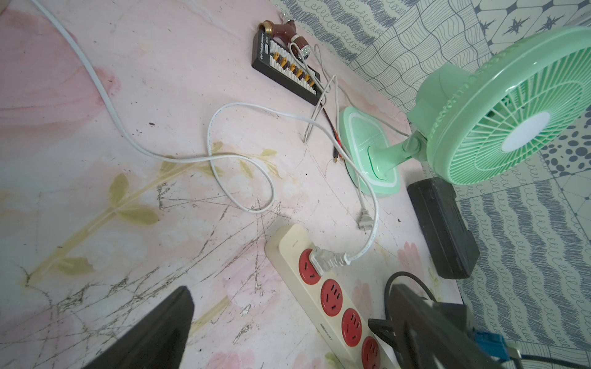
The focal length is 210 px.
<question>In a horizontally flipped copy of this photo, which side of the plug at x=366, y=220 would the green fan at x=487, y=117 be on: right or left?</question>
<answer>Left.</answer>
<question>If the camera's view of one object were obstructed by the other after lining them up, which would be getting obstructed, the power strip at x=331, y=310 or the plug at x=366, y=220?</question>
<answer>The plug.</answer>
<question>Rebuilding this photo as paper cutout layers, should the plug at x=366, y=220 be placed behind the green fan at x=487, y=117?</question>
<answer>Yes.</answer>
<question>Someone meant to say 'the right one' of the green fan at x=487, y=117 and the plug at x=366, y=220, as the camera sees them, but said 'the left one' by mistake. Which did they intend, the green fan at x=487, y=117 or the plug at x=366, y=220?</question>
<answer>The green fan.</answer>
<question>If a banner gradually covered the image from the bottom up, which of the green fan at x=487, y=117 or the plug at x=366, y=220 would be hidden first?</question>
<answer>The plug.</answer>
